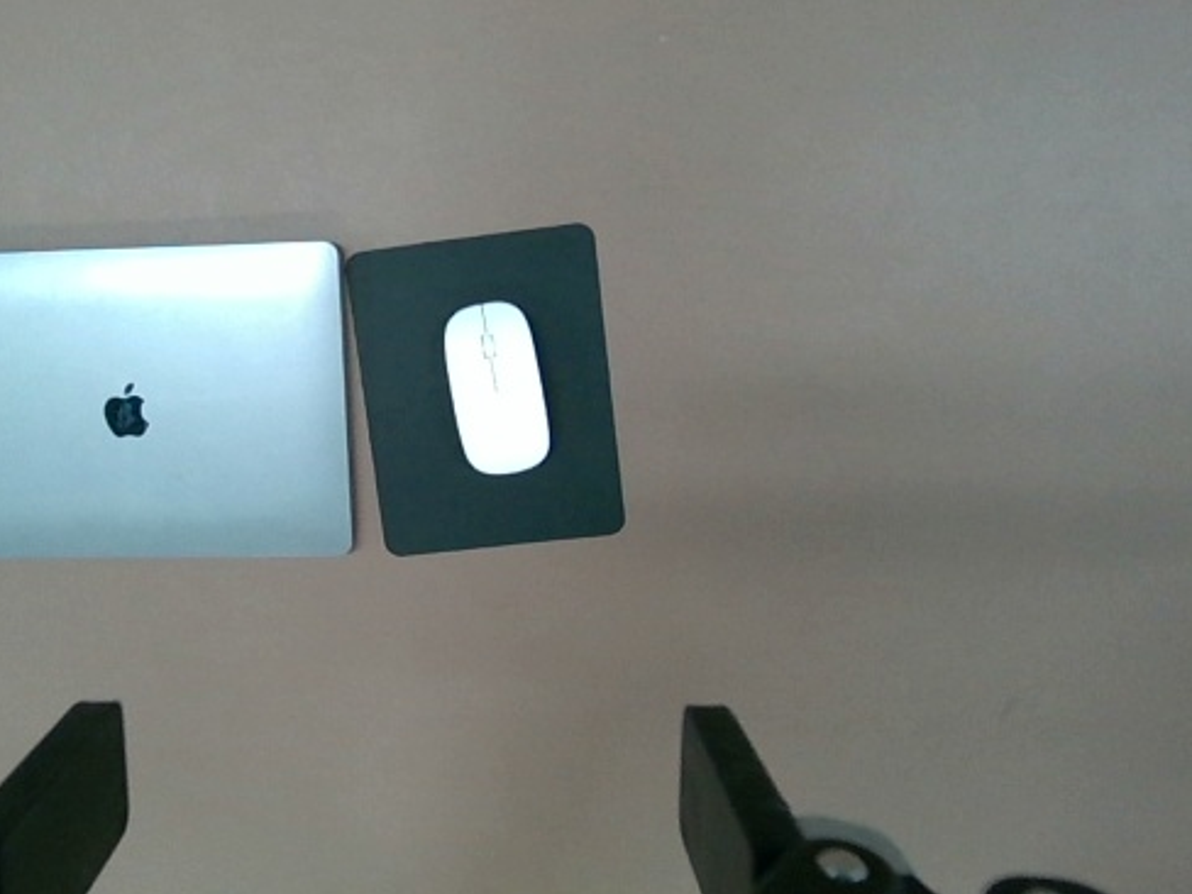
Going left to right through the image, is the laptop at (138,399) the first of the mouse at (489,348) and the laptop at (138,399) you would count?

yes

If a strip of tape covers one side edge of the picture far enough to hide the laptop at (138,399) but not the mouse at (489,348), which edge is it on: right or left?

left

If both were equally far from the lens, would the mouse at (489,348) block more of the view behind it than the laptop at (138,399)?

no

